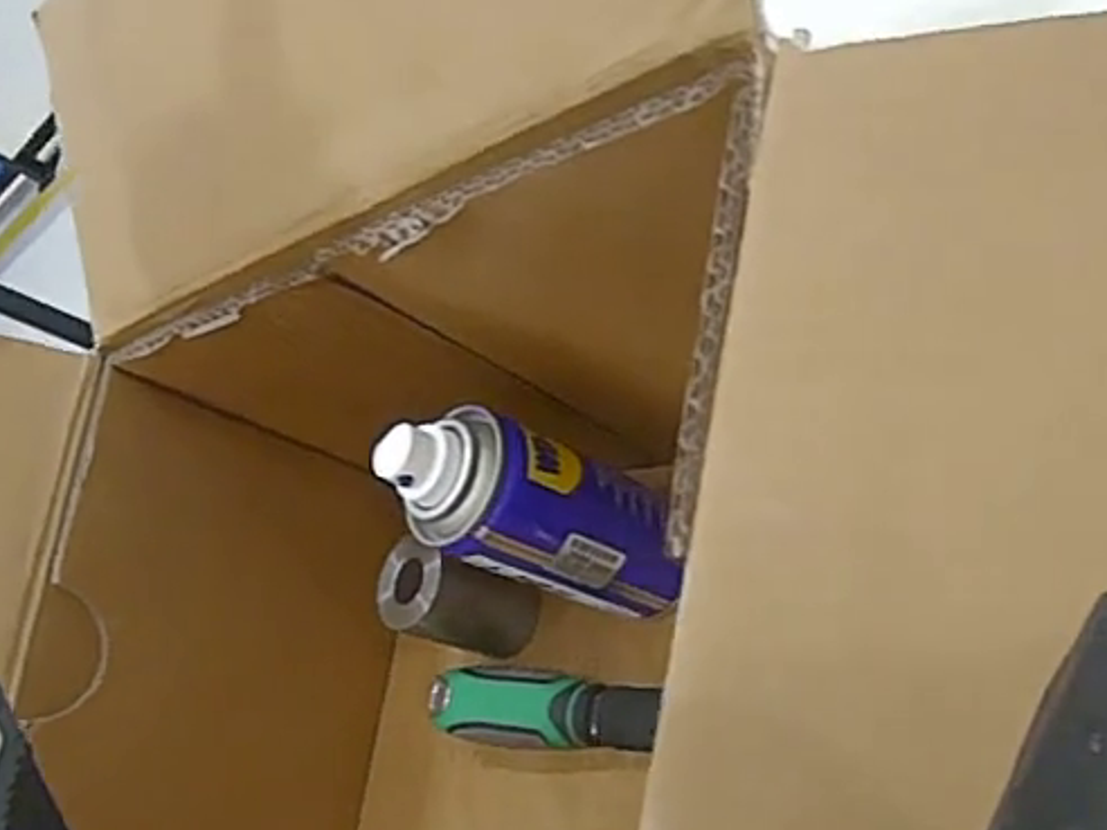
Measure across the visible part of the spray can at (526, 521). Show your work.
True size: about 4.3 cm
Edge pixels: (504, 575), (559, 444)
Size in pixels = sqrt((559 - 504)^2 + (575 - 444)^2) = 142 px
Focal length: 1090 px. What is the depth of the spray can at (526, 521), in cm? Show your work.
Distance from the camera = focal length * true size / size in pixels = 1090 * 4.3 / 142 = 33.0 cm
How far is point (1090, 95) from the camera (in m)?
0.158
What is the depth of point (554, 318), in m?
0.303
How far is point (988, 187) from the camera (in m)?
0.162
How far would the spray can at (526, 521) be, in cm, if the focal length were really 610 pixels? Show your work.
Distance from the camera = focal length * true size / size in pixels = 610 * 4.3 / 142 = 18.5 cm
